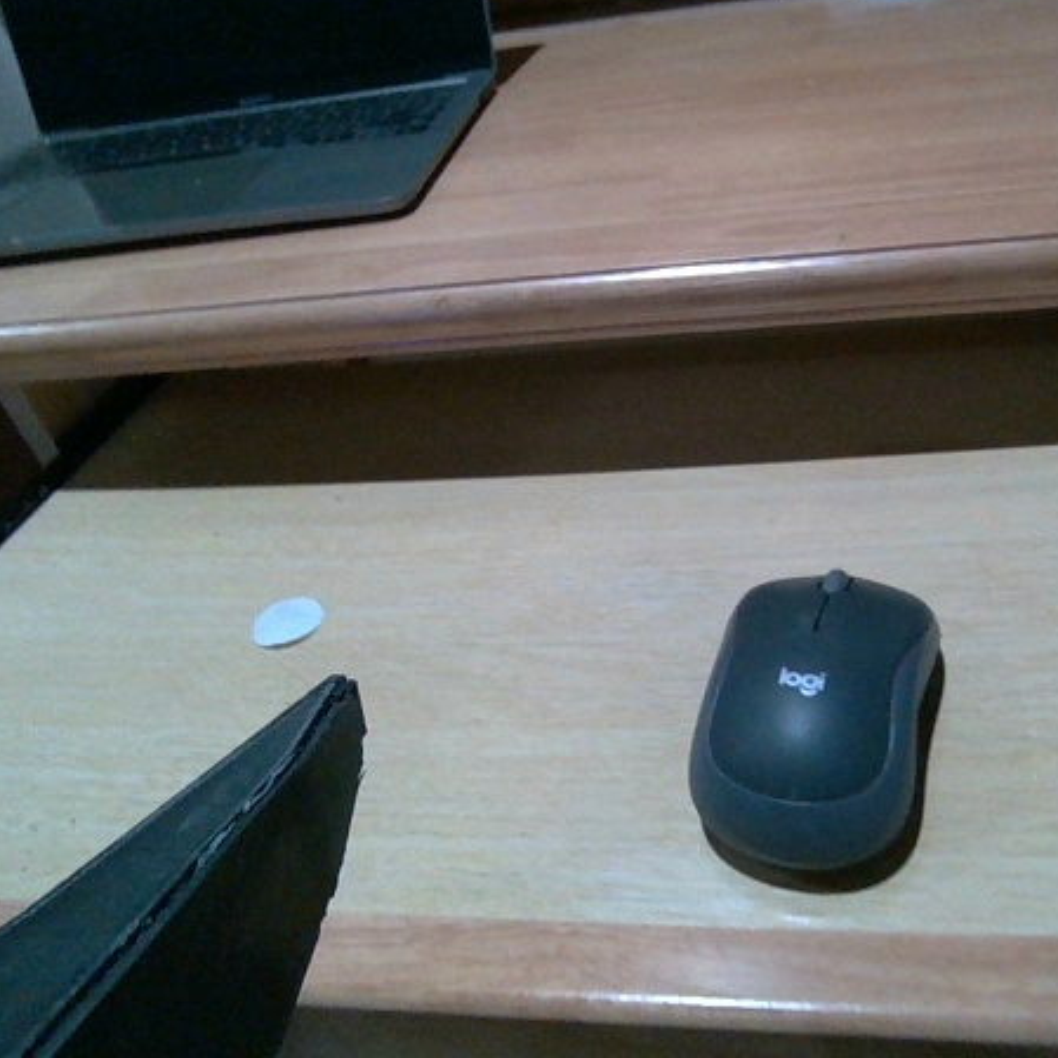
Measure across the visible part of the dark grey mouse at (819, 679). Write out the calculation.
True span ~ 8.3 cm
Endpoints: (790, 872), (837, 569)
Span in the image = sqrt((837 - 790)**2 + (872 - 569)**2) = 307 px
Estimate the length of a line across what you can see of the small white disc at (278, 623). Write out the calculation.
True span ~ 2.6 cm
Endpoints: (253, 629), (324, 614)
Span in the image = sqrt((324 - 253)**2 + (629 - 614)**2) = 73 px
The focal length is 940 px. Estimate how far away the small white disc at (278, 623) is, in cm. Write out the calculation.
Depth = focal length * true span / span in the image = 940 * 2.6 / 73 = 33.5 cm
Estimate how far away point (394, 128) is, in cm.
47.9
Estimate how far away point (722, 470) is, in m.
0.357
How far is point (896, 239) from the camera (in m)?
0.319
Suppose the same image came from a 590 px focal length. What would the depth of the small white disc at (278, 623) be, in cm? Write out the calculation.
Depth = focal length * true span / span in the image = 590 * 2.6 / 73 = 21.0 cm
